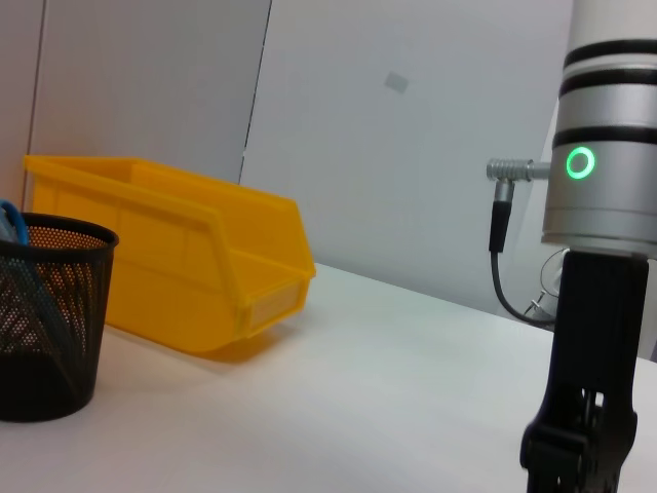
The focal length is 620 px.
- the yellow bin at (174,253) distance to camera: 47.3 centimeters
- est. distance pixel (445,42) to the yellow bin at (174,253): 51.6 centimeters
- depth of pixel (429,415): 47.9 centimeters
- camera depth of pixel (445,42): 81.7 centimeters
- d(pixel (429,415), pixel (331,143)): 49.1 centimeters
